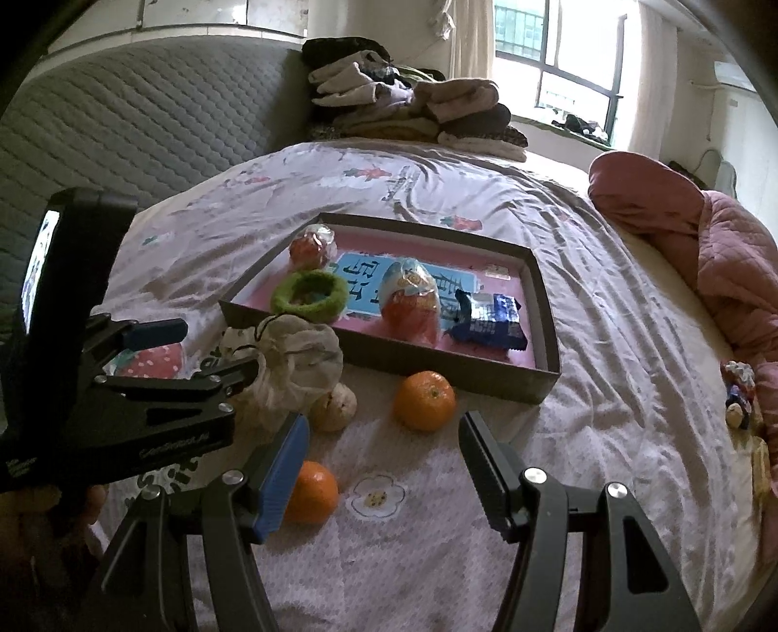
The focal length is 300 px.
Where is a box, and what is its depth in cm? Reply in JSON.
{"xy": [506, 268], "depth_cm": 35.9}
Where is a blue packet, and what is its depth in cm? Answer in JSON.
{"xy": [487, 319], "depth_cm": 24.2}
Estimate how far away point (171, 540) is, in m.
0.051
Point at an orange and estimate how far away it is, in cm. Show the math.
Position in the image: (425, 400)
Endpoints: (403, 380), (446, 423)
Span in the image = sqrt((446 - 403)^2 + (423 - 380)^2) = 61 px
Actual span ≈ 4.0 cm
Depth = focal length * actual span / span in the image = 300 * 4.0 / 61 = 19.7 cm
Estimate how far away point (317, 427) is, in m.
0.191
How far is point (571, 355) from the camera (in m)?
0.256
